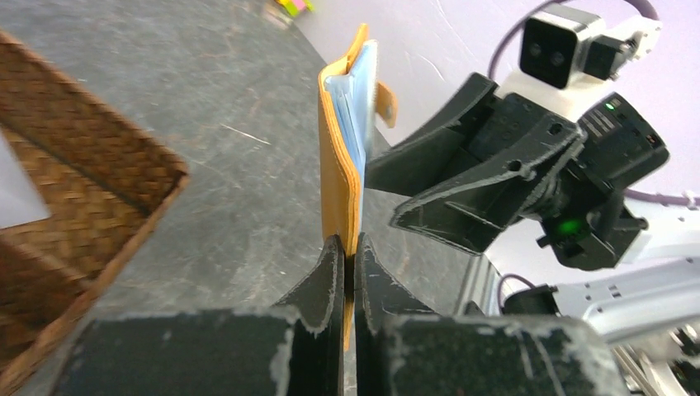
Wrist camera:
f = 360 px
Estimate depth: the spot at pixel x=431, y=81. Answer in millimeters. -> 739
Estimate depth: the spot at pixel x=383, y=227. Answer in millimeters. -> 564
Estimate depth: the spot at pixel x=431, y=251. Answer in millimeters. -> 638
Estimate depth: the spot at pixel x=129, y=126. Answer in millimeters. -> 246
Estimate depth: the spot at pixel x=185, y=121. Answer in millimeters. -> 392
